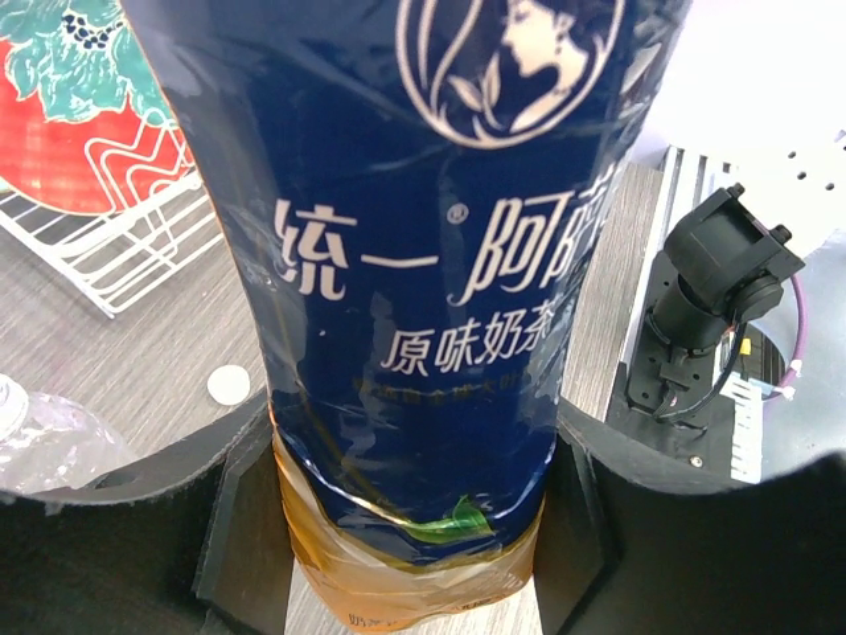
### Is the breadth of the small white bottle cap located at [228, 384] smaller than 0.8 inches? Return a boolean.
false

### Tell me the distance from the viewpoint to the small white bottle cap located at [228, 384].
16.5 inches

